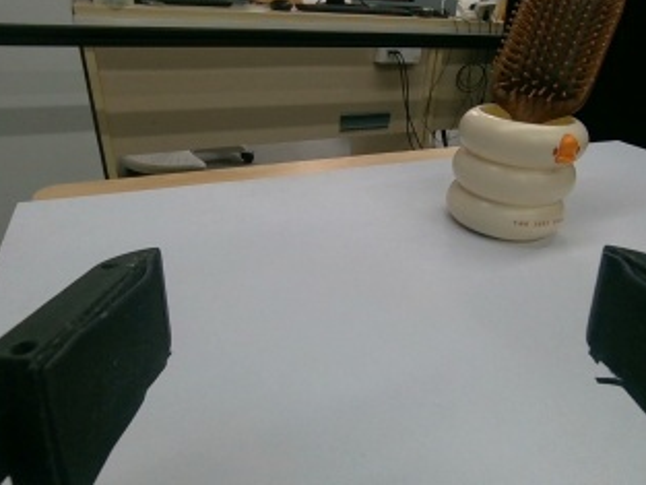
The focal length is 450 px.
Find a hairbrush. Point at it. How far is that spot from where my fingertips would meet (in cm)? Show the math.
Where the fingertips would meet: at (367, 267), depth ≈ 11.4 cm
Hairbrush: at (564, 19), depth ≈ 36.2 cm
Ahead = object depth − fingertip depth = 36.2 − 11.4 = 24.8 cm
Right of the fingertips ≈ 18.2 cm
Down from the fingertips ≈ -18.5 cm
Straight-line distance = √(ahead² + right² + down²) = √(24.8² + 18.2² + (-18.5)²) = 35.9 cm
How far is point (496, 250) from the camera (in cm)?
36.9
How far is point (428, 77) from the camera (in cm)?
163.8
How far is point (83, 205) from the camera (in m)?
0.40
